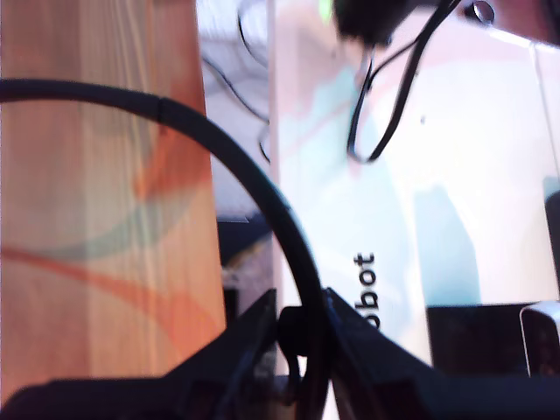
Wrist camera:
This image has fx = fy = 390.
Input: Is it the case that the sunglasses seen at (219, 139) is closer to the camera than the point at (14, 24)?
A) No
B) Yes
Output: B
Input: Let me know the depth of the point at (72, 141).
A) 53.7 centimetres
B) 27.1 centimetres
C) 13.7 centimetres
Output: B
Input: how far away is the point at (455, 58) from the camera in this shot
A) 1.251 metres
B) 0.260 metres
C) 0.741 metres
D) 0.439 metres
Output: D
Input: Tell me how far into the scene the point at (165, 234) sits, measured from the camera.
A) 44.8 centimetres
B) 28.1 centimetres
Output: B
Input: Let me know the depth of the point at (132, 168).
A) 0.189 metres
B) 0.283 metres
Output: B
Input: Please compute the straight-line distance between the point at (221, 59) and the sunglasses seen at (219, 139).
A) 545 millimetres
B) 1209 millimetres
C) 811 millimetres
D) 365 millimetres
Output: B
